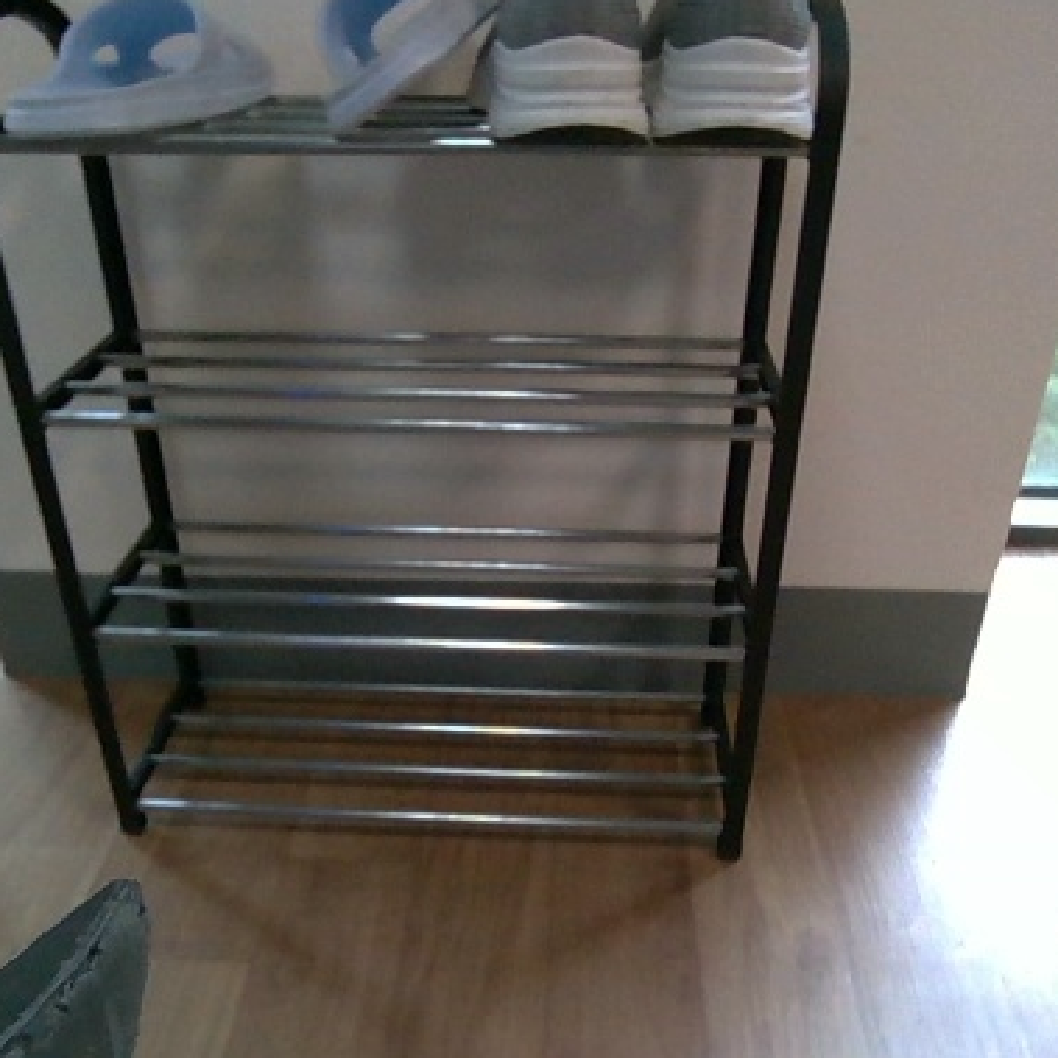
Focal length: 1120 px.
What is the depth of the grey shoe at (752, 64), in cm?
57.0
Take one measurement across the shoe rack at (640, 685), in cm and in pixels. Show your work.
True size ~ 50.5 cm
Opposite edges: (18, 424), (802, 424)
Size in pixels = 802 - 18 = 784 px
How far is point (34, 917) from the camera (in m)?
0.808
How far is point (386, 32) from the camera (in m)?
0.612
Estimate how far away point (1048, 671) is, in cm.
109.7
